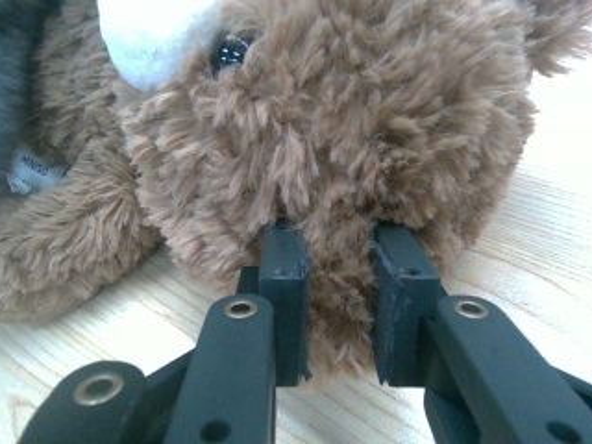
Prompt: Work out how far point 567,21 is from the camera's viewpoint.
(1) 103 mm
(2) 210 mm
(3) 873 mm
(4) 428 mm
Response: 1

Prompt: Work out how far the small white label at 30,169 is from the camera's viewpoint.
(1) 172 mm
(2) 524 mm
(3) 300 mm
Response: 1

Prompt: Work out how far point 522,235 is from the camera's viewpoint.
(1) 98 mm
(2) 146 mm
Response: 2

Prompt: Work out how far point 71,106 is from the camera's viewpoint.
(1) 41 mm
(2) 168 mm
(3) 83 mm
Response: 2

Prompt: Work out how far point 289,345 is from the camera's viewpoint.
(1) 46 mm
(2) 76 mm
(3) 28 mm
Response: 2

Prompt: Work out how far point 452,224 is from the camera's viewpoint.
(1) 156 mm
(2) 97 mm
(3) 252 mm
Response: 2

